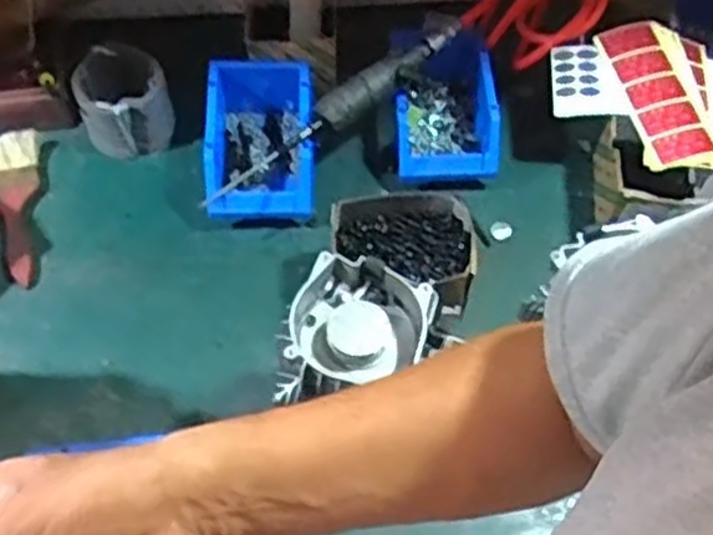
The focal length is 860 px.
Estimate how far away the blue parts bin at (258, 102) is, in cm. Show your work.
Edge pixels: (258, 62), (258, 222)
Physical size: about 18.6 cm
Size in the image = 222 - 62 = 160 px
Distance from the camera = focal length * physical size / size in the image = 860 * 18.6 / 160 = 100.0 cm
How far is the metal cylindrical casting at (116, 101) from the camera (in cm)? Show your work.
Edge pixels: (123, 43), (123, 160)
Physical size: about 13.8 cm
Size in the image = 160 - 43 = 117 px
Distance from the camera = focal length * physical size / size in the image = 860 * 13.8 / 117 = 101.4 cm
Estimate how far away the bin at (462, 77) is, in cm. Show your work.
Edge pixels: (461, 31), (460, 184)
Physical size: about 18.2 cm
Size in the image = sqrt((461 - 460)^2 + (184 - 31)^2) = 153 px
Distance from the camera = focal length * physical size / size in the image = 860 * 18.2 / 153 = 102.3 cm
